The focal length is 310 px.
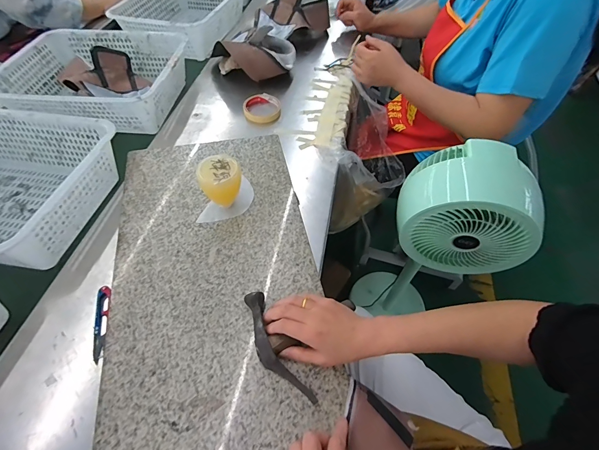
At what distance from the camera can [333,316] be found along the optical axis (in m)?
0.40

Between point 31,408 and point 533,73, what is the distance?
94.8cm

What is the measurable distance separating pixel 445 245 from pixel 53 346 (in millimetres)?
659

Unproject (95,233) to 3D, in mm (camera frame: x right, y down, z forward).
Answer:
(-373, 15, 576)

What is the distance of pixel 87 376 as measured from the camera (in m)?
0.41

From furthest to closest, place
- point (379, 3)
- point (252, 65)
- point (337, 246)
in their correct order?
point (379, 3) → point (337, 246) → point (252, 65)

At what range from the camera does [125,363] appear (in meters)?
0.40

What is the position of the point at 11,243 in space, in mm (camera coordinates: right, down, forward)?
(-410, 26, 448)

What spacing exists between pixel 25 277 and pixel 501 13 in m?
0.96

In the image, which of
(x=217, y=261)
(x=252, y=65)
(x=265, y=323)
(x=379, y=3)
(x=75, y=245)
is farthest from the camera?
(x=379, y=3)

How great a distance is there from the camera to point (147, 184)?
57.8 centimetres

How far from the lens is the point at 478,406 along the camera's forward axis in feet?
3.56

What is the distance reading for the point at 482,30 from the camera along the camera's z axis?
646mm

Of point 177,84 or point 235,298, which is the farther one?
point 177,84

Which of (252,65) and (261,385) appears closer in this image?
(261,385)

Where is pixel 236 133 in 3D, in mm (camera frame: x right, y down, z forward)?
(-142, -206, 708)

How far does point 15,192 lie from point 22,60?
362mm

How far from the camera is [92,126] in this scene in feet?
1.96

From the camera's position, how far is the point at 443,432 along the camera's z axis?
0.50 m

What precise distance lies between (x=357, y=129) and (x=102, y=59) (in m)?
0.68

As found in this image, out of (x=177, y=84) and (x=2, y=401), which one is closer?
(x=2, y=401)

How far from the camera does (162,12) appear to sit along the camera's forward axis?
1.08 metres

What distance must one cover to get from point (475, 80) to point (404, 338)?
1.921 ft
